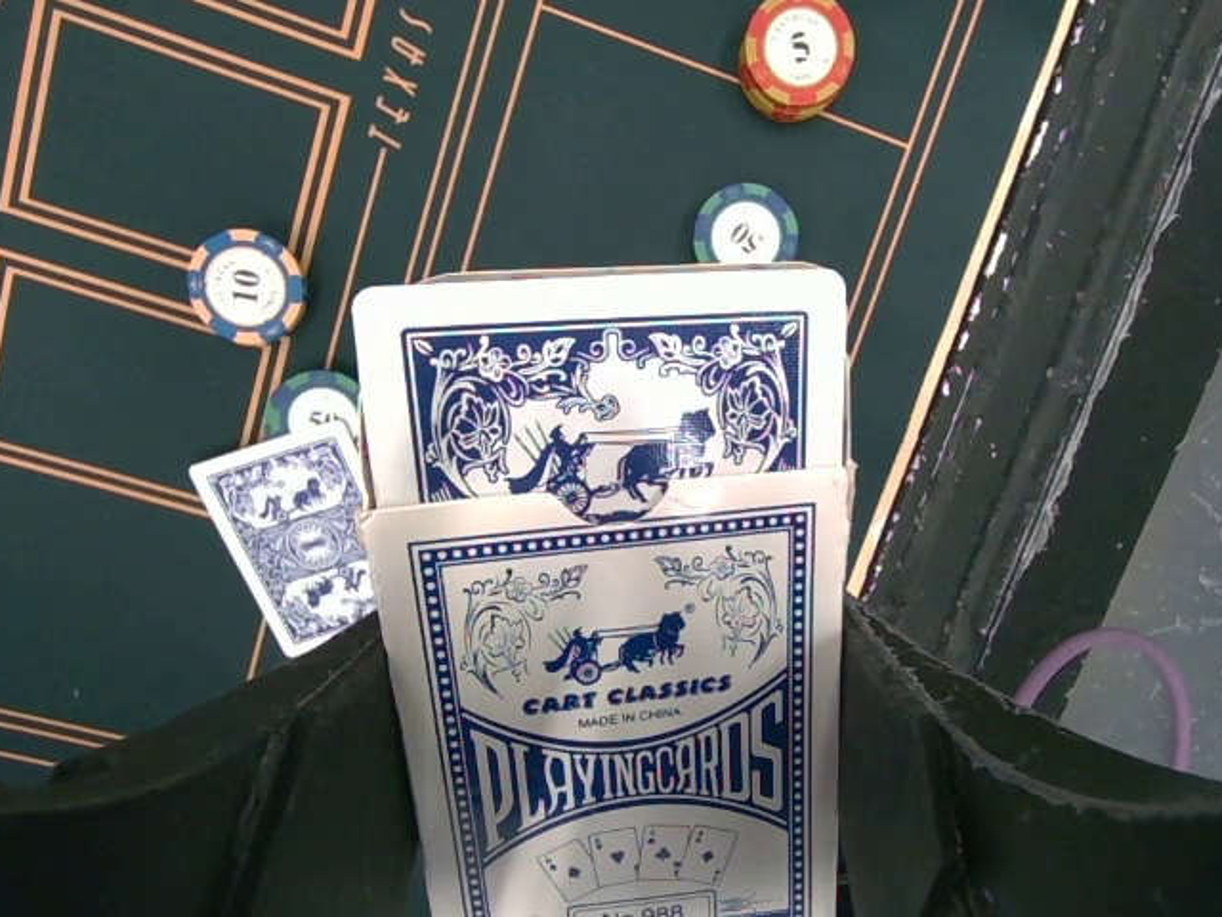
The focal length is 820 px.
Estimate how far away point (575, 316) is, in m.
0.10
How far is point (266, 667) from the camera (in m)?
0.34
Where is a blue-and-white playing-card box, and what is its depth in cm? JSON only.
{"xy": [615, 648], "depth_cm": 11.3}
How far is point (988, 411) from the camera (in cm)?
34.7
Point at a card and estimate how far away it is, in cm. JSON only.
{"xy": [589, 386], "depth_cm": 10.5}
